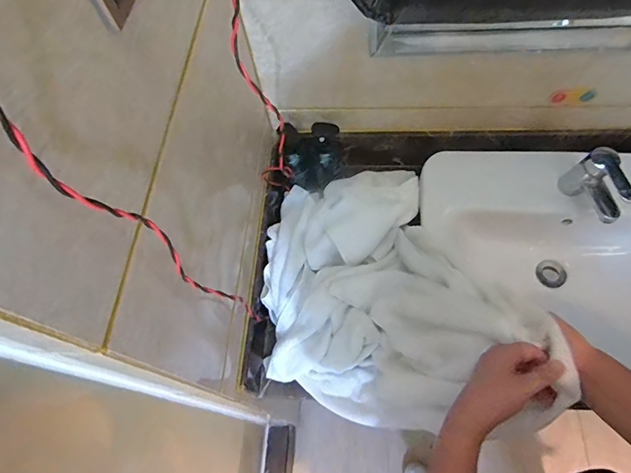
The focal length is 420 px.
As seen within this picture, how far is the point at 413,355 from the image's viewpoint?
1.826 feet

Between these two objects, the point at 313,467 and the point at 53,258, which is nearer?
the point at 53,258

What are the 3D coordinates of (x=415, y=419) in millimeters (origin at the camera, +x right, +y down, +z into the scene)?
(139, 255, 572)

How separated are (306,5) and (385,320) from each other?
511 mm

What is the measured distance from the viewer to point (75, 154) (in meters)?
0.293

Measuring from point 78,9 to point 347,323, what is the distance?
1.734ft

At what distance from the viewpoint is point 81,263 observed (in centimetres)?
30.9

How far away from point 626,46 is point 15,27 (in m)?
0.780

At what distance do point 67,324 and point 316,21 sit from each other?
0.584 metres

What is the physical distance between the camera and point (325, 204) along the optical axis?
0.756m

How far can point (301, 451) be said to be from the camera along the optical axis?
123.4 cm

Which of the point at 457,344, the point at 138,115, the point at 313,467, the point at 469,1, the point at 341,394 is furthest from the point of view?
the point at 313,467

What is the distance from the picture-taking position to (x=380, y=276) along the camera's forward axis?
67.6 cm

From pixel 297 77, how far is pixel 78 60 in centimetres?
51.7

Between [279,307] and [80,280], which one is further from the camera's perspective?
[279,307]

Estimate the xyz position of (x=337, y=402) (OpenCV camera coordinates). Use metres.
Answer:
(0.038, 0.277, 0.692)

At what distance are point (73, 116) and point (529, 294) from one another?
83.1 cm

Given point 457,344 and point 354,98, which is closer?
point 457,344

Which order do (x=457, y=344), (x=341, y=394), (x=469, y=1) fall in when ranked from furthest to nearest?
(x=341, y=394) → (x=469, y=1) → (x=457, y=344)

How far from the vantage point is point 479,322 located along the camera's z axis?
52.7 centimetres

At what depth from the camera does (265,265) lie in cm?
76.0

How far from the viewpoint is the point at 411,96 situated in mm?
800

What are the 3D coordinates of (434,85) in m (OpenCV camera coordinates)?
(0.226, -0.286, 0.777)
